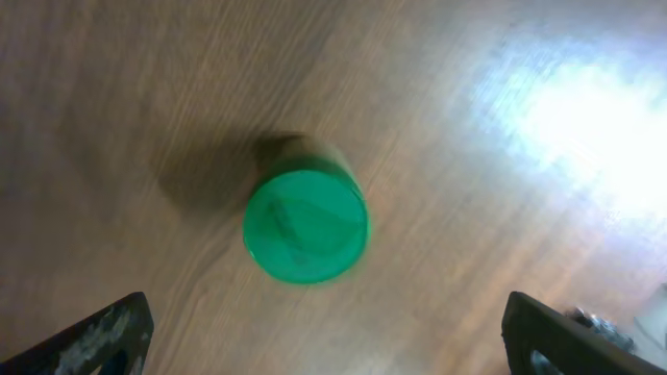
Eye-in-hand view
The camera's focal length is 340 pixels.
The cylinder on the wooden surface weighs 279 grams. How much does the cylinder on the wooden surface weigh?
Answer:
279 grams.
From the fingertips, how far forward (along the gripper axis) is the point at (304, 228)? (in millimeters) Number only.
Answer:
76
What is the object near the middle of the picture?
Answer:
It is a small cylindrical object with a round, flat green top.
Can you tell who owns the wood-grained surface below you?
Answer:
No, the photo doesn't show that.
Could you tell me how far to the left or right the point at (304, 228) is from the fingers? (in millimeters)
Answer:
left 13
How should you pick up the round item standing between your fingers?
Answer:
Grip its sides gently, keeping it upright.
